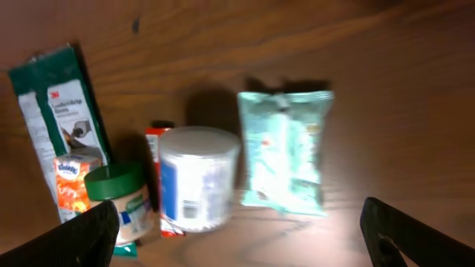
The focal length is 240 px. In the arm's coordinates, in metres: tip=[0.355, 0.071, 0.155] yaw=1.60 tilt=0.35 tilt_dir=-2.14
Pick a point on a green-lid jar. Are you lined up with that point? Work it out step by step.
Green-lid jar: pixel (114, 182)
Where the gripper would land: (278, 136)
Error right in the image ~ -0.174 m
Error up in the image ~ -0.060 m
Image right, in the arm's axes = (cos(yaw), sin(yaw)) = (cos(1.60), sin(1.60)) = (-0.029, 1.000)
Image up, in the arm's axes = (-sin(yaw), cos(yaw)) = (-1.000, -0.029)
Move = error right * image right + error up * image up = -0.174 * (-0.029, 1.000) + (-0.060) * (-1.000, -0.029) = (0.065, -0.172) m
Goal = tip + move = (0.355, 0.071) + (0.065, -0.172) = (0.420, -0.101) m
Length of the move = sqrt(0.065**2 + (-0.172)**2) = 0.184 m
Lined up (within 0.02 m)? 0.184 >= 0.02, so no
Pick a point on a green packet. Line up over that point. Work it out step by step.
Green packet: pixel (283, 117)
Where the gripper would land: (278, 136)
Error right in the image ~ 0.003 m
Error up in the image ~ 0.018 m
Image right, in the arm's axes = (cos(yaw), sin(yaw)) = (cos(1.60), sin(1.60)) = (-0.029, 1.000)
Image up, in the arm's axes = (-sin(yaw), cos(yaw)) = (-1.000, -0.029)
Move = error right * image right + error up * image up = 0.003 * (-0.029, 1.000) + 0.018 * (-1.000, -0.029) = (-0.018, 0.002) m
Goal = tip + move = (0.355, 0.071) + (-0.018, 0.002) = (0.337, 0.073) m
Length of the move = sqrt((-0.018)**2 + 0.002**2) = 0.018 m
Lined up before the move (within 0.02 m)? 0.018 < 0.02, so yes
